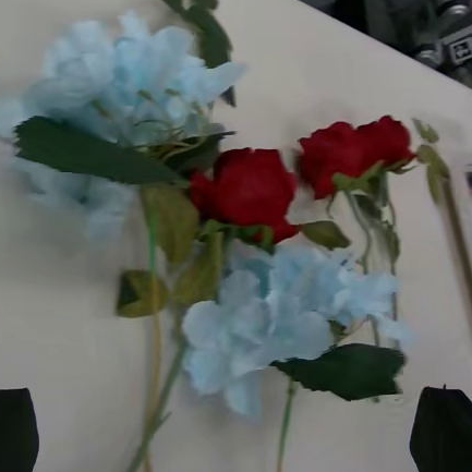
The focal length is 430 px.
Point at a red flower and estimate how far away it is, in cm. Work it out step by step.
Pixel: (247, 188)
Edge pixels: (190, 196), (293, 196)
Size in the image = 293 − 190 = 103 px
True size ≈ 7.7 cm
Depth = focal length × true size ÷ size in the image = 430 × 7.7 ÷ 103 = 32.1 cm
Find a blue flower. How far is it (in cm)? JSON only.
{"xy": [131, 74], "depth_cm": 23.7}
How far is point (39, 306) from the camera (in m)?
0.254
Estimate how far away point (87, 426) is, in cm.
25.6
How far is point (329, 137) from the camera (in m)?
0.426
